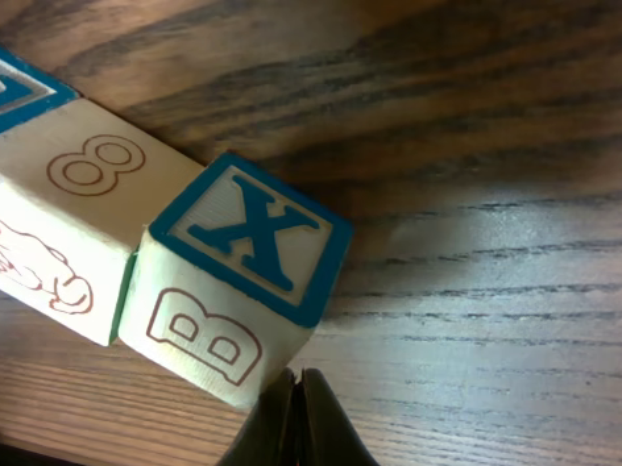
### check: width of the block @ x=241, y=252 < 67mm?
Yep

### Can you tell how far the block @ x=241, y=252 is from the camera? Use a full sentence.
The range from the camera to the block @ x=241, y=252 is 0.072m.

